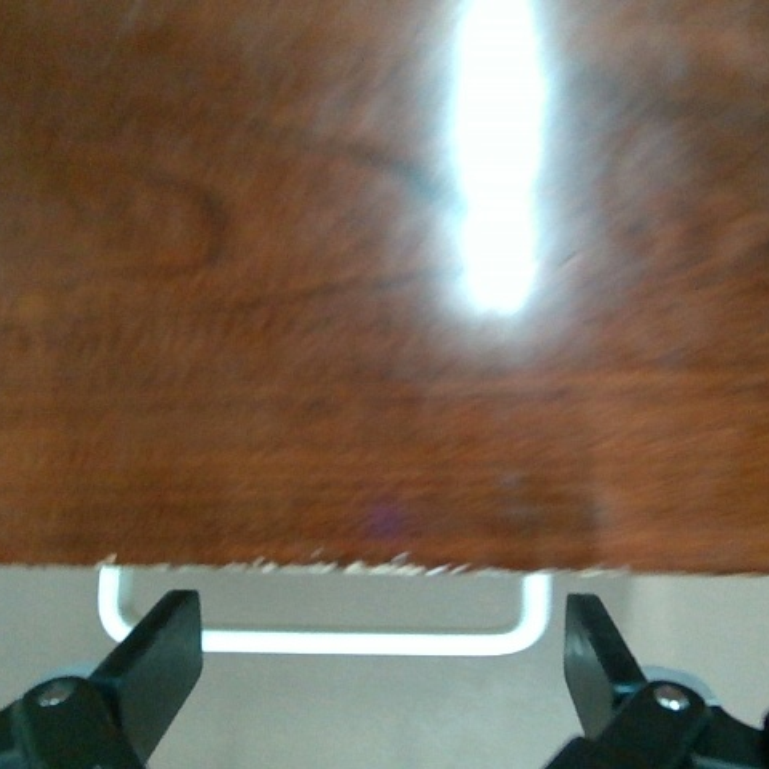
the white handle lateral offset = Right: 2.1in.
measured depth of the white handle = 9.2in.
